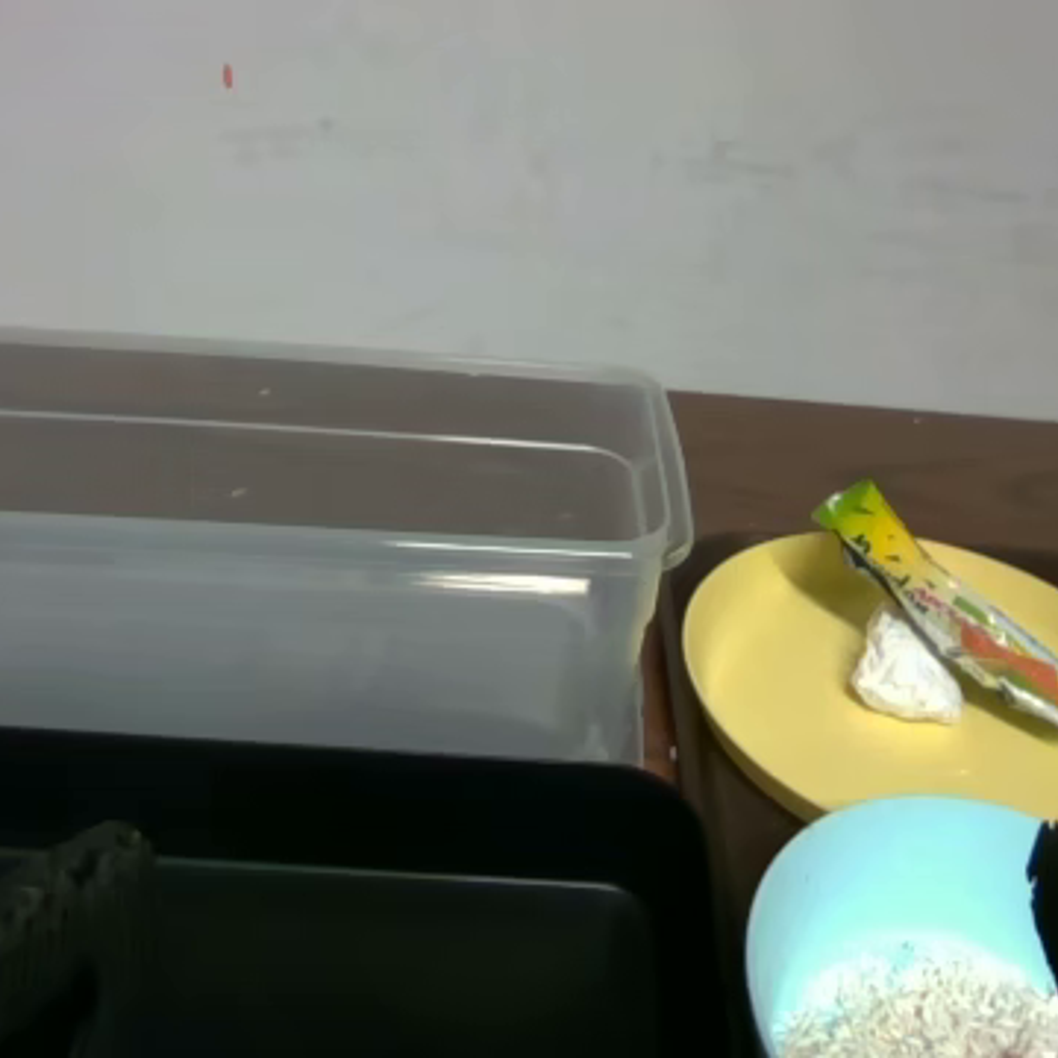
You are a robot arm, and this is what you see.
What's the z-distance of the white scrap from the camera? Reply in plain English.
Close to 35.4 cm.
